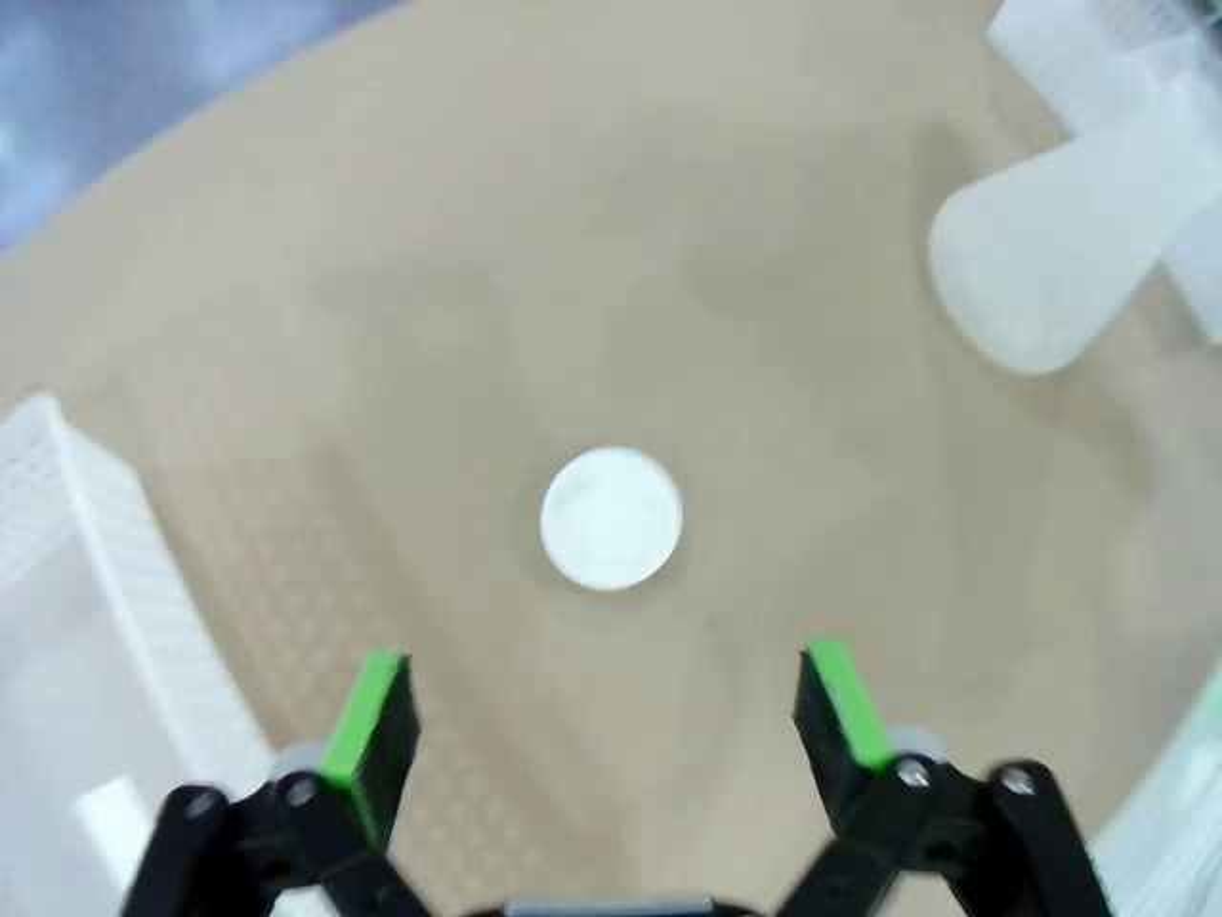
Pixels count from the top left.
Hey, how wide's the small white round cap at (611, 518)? 5.5 cm.
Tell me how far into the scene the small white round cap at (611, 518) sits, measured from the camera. 26.5 cm.
